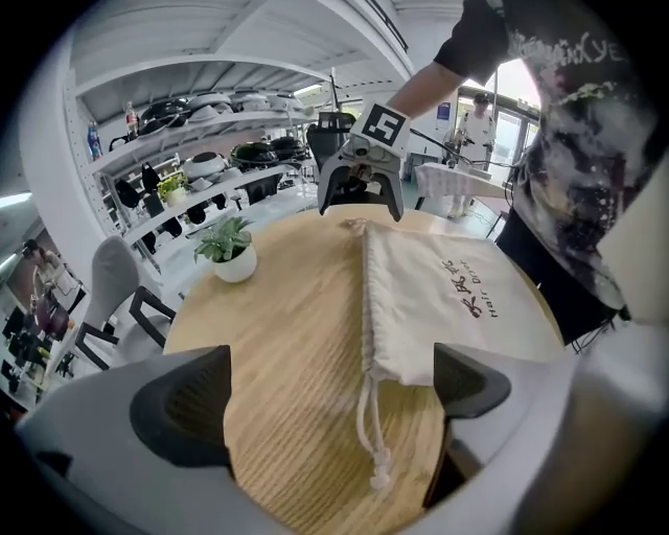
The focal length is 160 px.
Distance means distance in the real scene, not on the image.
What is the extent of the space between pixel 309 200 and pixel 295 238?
153.1cm

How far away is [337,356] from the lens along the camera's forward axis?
0.437 ft

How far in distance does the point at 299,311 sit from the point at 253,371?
7.6 cm

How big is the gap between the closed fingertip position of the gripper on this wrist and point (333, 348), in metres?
0.038

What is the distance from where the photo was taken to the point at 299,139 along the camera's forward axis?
122.7 cm

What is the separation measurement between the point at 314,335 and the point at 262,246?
19.4 centimetres

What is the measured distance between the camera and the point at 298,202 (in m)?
1.587

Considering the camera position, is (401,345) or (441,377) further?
(401,345)

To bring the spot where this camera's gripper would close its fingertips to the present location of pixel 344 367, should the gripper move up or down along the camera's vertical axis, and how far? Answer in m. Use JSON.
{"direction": "down", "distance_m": 0.032}

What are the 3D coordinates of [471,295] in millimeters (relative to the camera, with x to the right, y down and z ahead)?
(176, 33, 169)

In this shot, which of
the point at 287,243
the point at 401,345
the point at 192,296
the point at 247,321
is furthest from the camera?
the point at 287,243

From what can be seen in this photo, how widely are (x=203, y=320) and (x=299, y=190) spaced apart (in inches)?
82.90

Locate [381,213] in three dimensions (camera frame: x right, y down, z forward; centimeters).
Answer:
(10.4, -13.4, 35.8)

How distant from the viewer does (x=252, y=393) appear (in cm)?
10.6

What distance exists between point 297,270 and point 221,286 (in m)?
0.114

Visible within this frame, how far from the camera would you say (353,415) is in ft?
0.318

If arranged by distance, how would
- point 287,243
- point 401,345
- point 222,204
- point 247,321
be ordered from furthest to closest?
point 222,204, point 287,243, point 247,321, point 401,345

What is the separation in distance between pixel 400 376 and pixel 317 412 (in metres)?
0.071

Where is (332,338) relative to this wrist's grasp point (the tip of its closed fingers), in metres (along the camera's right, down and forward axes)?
(-0.012, 0.013, 0.037)

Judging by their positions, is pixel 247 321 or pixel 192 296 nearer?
pixel 247 321

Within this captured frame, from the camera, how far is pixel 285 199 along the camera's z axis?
5.498ft

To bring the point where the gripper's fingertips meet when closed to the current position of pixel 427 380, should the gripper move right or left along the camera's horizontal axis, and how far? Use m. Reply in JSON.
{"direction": "right", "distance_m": 0.065}

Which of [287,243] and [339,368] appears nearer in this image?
[339,368]

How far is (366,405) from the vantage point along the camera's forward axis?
0.098m

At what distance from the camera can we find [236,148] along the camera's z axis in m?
0.982

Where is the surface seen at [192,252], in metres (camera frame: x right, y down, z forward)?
(-1.178, -0.143, 1.023)

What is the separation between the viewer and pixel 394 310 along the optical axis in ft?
0.518
